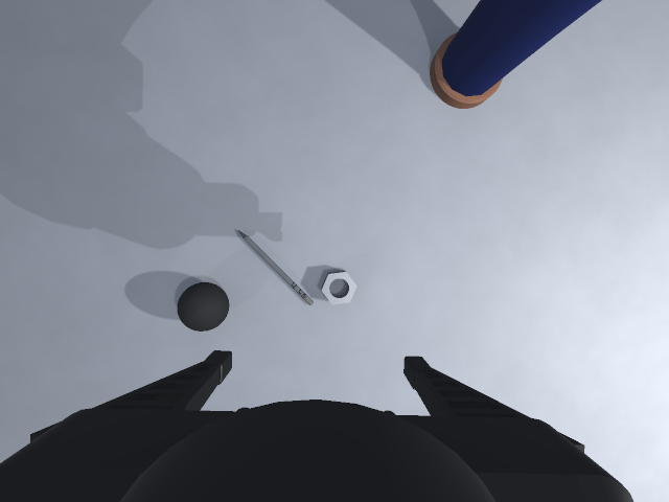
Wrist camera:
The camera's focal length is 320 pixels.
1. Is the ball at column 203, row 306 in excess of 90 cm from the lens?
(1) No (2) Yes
(1)
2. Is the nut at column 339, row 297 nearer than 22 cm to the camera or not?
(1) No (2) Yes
(1)
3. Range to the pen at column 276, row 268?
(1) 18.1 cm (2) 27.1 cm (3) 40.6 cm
(3)
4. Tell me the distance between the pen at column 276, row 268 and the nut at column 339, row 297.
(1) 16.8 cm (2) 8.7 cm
(2)
